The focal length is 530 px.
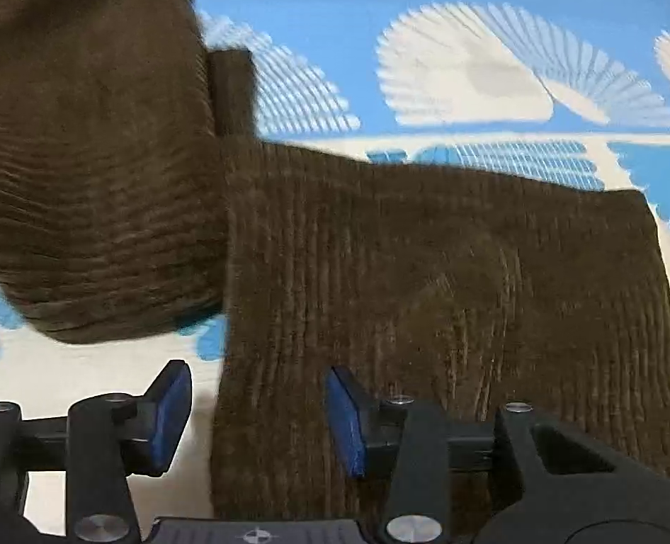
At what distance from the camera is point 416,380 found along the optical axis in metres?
0.15

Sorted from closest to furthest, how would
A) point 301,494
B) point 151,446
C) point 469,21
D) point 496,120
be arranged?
point 151,446
point 301,494
point 496,120
point 469,21

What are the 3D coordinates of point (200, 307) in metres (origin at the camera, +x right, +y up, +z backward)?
(-0.047, -0.013, -0.181)

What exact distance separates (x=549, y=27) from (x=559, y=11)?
1.75 inches

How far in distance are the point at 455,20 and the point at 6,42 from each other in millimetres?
290

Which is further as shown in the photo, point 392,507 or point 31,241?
point 31,241

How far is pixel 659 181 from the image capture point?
0.901 ft

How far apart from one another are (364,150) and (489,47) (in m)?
0.15

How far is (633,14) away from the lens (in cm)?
42.9

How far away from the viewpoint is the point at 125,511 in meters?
0.06

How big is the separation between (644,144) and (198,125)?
275 millimetres

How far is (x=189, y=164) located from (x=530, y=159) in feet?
0.58

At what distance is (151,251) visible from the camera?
0.17 m

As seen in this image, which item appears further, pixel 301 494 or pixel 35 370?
pixel 35 370

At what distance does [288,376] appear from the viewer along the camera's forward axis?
14.5 centimetres

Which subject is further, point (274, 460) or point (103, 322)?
point (103, 322)

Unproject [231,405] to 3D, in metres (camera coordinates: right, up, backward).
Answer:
(-0.028, -0.036, -0.139)

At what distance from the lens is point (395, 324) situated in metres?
0.17

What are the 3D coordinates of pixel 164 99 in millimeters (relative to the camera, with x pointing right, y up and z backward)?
(-67, 69, -195)

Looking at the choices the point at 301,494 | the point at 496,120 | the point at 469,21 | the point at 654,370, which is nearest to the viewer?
the point at 301,494

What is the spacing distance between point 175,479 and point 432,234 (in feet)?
0.41

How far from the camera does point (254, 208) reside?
0.604 ft

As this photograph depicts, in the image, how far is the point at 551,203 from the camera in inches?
8.69
